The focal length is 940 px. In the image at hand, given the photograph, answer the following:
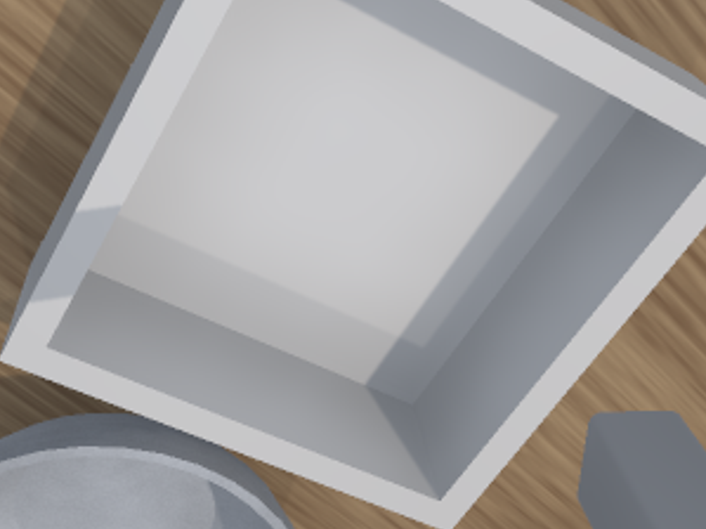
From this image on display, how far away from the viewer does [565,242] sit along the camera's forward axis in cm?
23.7

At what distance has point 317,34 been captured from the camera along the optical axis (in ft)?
0.69

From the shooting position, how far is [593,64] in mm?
185

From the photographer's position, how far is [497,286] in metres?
0.25

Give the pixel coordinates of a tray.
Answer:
(367, 197)
